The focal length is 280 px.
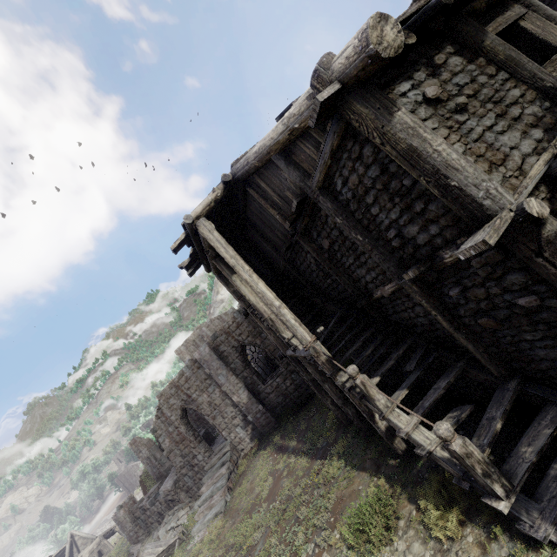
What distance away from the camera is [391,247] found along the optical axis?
575 cm

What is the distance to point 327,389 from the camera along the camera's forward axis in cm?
990

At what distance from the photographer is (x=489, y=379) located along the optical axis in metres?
5.86

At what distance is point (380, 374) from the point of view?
688 centimetres

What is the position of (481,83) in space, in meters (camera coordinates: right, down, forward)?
(3.28, -3.15, 4.49)

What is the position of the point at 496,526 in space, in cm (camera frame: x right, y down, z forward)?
(361, 410, 462)

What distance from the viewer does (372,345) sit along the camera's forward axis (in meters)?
7.66

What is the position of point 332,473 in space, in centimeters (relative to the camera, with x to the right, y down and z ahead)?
(183, 670, 955)

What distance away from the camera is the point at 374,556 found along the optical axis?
5.89 m

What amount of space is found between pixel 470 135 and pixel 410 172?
38.6 inches

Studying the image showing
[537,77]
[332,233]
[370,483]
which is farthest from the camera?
[370,483]

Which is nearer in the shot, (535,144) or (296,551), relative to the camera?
(535,144)

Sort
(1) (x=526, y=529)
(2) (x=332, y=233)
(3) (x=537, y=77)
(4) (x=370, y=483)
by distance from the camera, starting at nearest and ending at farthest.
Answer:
1. (1) (x=526, y=529)
2. (3) (x=537, y=77)
3. (2) (x=332, y=233)
4. (4) (x=370, y=483)

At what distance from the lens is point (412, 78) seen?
4402 millimetres

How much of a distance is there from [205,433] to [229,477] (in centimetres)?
827

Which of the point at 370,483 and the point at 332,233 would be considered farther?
the point at 370,483

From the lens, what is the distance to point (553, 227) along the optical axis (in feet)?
11.1

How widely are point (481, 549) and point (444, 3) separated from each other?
8.42 meters

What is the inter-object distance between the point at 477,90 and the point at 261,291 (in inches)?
246

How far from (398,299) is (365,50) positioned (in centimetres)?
512

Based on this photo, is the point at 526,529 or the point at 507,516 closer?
the point at 526,529

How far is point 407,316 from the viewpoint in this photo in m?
7.05

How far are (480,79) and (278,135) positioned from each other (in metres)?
3.63
